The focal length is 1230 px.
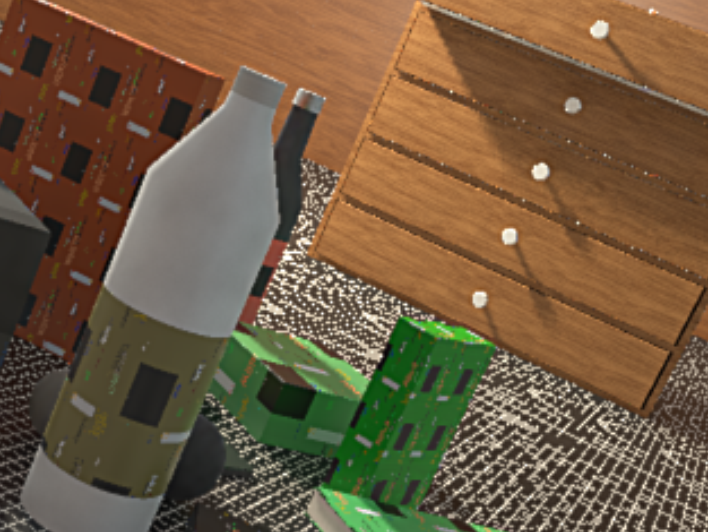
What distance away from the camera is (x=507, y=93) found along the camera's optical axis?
2.220 metres

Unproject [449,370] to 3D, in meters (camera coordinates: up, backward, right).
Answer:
(-0.087, -1.039, 0.079)

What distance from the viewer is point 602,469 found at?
1628 mm

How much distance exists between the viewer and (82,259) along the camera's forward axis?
1087mm

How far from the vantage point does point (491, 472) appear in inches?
54.06

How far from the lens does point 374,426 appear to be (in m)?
1.024

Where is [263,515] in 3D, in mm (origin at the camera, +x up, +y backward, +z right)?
(-193, -944, -70)

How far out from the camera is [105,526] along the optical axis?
755 millimetres

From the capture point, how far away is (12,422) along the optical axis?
2.952 feet

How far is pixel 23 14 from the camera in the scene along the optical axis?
1.083 metres

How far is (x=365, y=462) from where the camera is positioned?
1.025 meters
